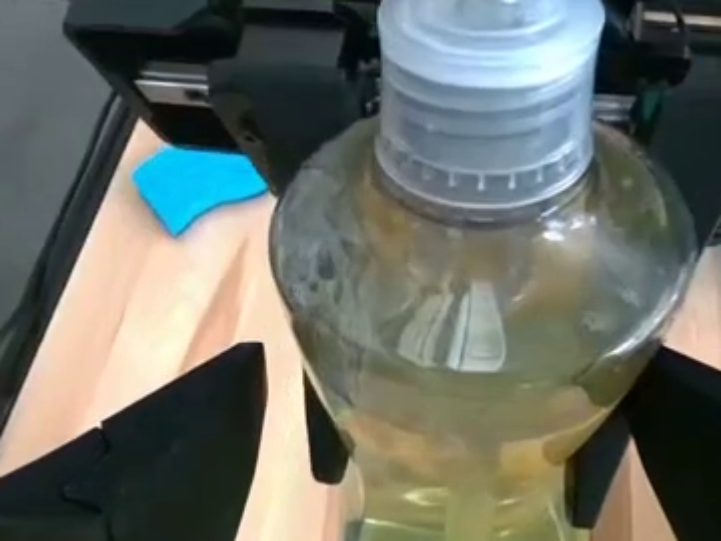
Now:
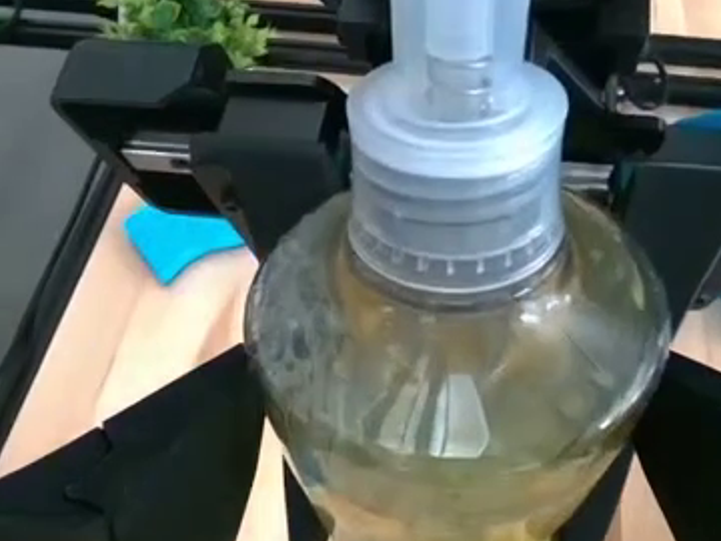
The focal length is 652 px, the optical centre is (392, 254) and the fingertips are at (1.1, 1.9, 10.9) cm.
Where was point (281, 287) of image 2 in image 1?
[304, 211]
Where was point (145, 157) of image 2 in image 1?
[159, 89]
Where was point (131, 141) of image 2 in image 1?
[145, 71]
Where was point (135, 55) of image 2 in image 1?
out of view
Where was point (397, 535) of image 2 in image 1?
[416, 456]
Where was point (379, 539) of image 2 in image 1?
[398, 461]
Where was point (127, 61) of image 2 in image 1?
out of view
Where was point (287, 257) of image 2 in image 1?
[309, 183]
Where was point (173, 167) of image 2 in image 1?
[188, 99]
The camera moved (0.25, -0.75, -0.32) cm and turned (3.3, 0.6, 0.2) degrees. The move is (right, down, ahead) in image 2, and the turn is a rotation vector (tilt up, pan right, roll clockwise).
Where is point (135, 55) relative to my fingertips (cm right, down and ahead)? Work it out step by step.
Match in image 1: out of view, so can't triangulate
Estimated depth ≈ 12.9 cm
Right of the camera = (x - centre x) · depth / focal length = (135 - 392) · 12.9 / 652 = -5.1 cm
Down from the camera = (y - centre y) · depth / focal length = (55 - 254) · 12.9 / 652 = -3.9 cm
Offset = (right, down, depth) - fingertips = (-5.1, -3.9, 12.9) - (1.1, 1.9, 10.9) = (-6.2, -5.8, 2.0) cm
Is that point where the fingertips would close? no
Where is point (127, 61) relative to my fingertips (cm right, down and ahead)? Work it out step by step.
Match in image 1: out of view, so can't triangulate
Estimated depth ≈ 12.9 cm
Right of the camera = (x - centre x) · depth / focal length = (127 - 392) · 12.9 / 652 = -5.2 cm
Down from the camera = (y - centre y) · depth / focal length = (61 - 254) · 12.9 / 652 = -3.8 cm
Offset = (right, down, depth) - fingertips = (-5.2, -3.8, 12.9) - (1.1, 1.9, 10.9) = (-6.3, -5.7, 2.0) cm
Is that point where the fingertips would close? no
